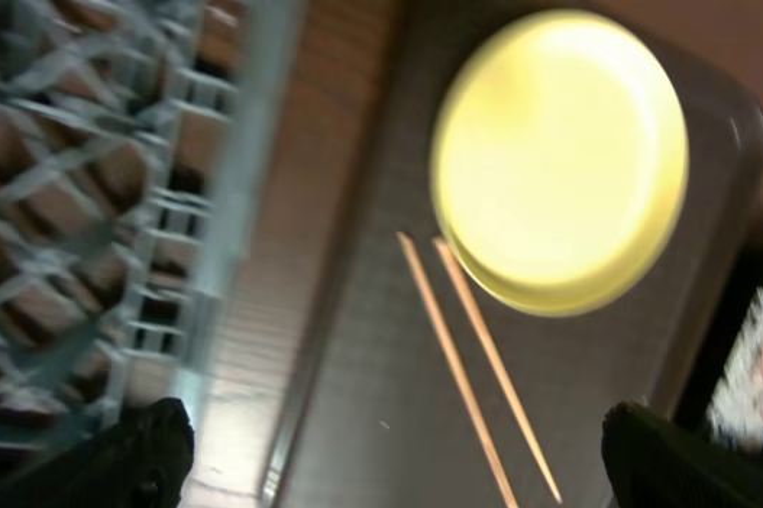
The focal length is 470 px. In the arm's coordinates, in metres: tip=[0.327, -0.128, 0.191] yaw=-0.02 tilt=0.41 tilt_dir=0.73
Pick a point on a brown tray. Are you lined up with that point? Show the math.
Brown tray: pixel (378, 458)
Spot straight below the gripper: (289, 259)
Offset right in the picture: about 0.057 m
Offset up in the picture: about -0.142 m
Picture right, in the arm's axes = (cos(yaw), sin(yaw)) = (cos(-0.02), sin(-0.02)) = (1.000, -0.020)
Picture up, in the arm's axes = (-sin(yaw), cos(yaw)) = (0.020, 1.000)
Move = offset right * picture right + offset up * picture up = 0.057 * (1.000, -0.020) + (-0.142) * (0.020, 1.000) = (0.054, -0.143) m
Target = tip + move = (0.327, -0.128) + (0.054, -0.143) = (0.381, -0.271) m
Length of the move = sqrt(0.054^2 + (-0.143)^2) = 0.153 m
Lined up (within 0.02 m)? 0.153 >= 0.02, so no
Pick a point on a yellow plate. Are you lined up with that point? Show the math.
Yellow plate: pixel (561, 151)
Spot straight below the gripper: (289, 259)
Offset right in the picture: about 0.181 m
Offset up in the picture: about 0.069 m
Picture right, in the arm's axes = (cos(yaw), sin(yaw)) = (cos(-0.02), sin(-0.02)) = (1.000, -0.020)
Picture up, in the arm's axes = (-sin(yaw), cos(yaw)) = (0.020, 1.000)
Move = offset right * picture right + offset up * picture up = 0.181 * (1.000, -0.020) + 0.069 * (0.020, 1.000) = (0.182, 0.065) m
Target = tip + move = (0.327, -0.128) + (0.182, 0.065) = (0.509, -0.063) m
Length of the move = sqrt(0.182^2 + 0.065^2) = 0.193 m
Lined up (within 0.02 m)? 0.193 >= 0.02, so no
